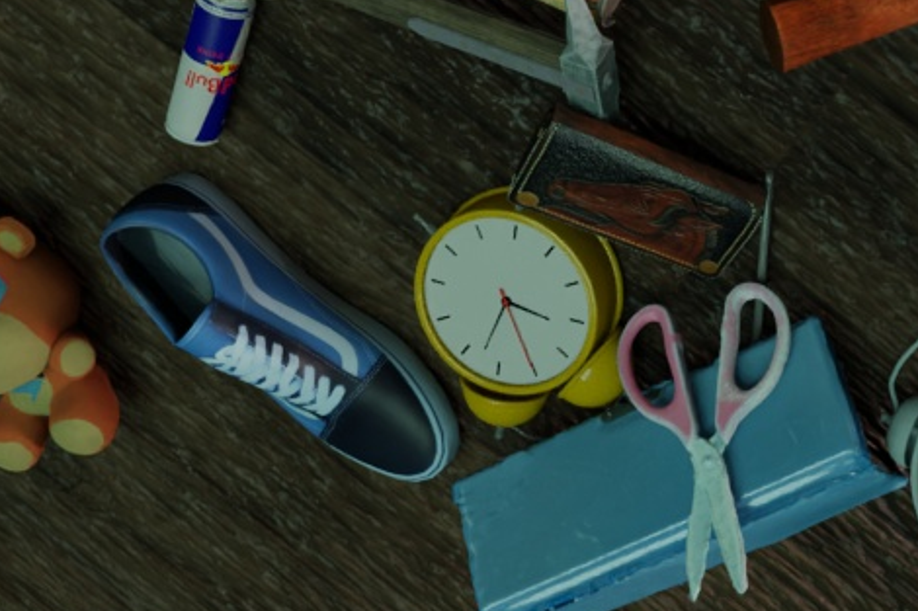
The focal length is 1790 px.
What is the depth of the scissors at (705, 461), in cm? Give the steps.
Opposite edges: (669, 314), (736, 592)
Actual size across the view ≈ 14.7 cm
Size in the image = √((736 - 669)² + (592 - 314)²) = 286 px
Distance from the camera = focal length × actual size / size in the image = 1790 × 14.7 / 286 = 92.0 cm
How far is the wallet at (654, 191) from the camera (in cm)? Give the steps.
Opposite edges: (528, 152), (753, 237)
Actual size across the view ≈ 12.6 cm
Size in the image = √((753 - 528)² + (237 - 152)²) = 241 px
Distance from the camera = focal length × actual size / size in the image = 1790 × 12.6 / 241 = 93.6 cm
